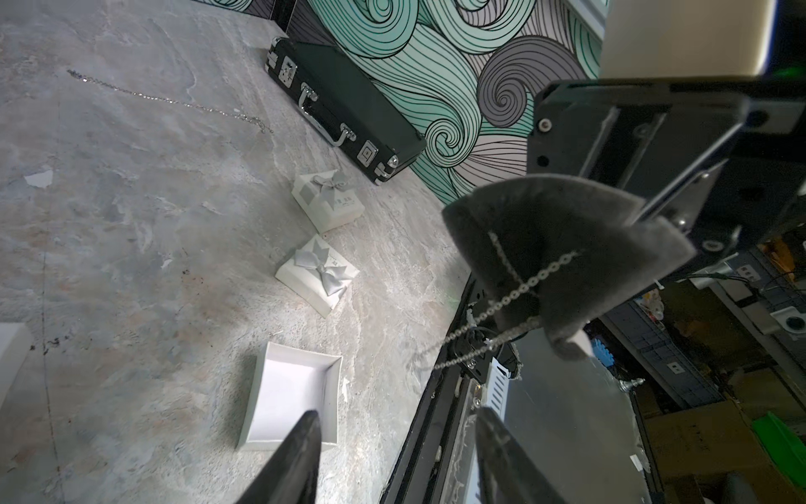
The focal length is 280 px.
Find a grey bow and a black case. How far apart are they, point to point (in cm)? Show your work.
Grey bow: at (312, 261), depth ~ 32.0 cm
Black case: at (345, 107), depth ~ 49.8 cm
Difference across the image ~ 25.1 cm
Depth difference = 49.8 - 32.0 = 17.8 cm
Straight-line distance = sqrt(difference across the image**2 + depth difference**2) = sqrt(25.1**2 + 17.8**2) = 30.8 cm
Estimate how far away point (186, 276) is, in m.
0.263
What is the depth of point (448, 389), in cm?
37.5
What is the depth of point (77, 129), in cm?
27.4
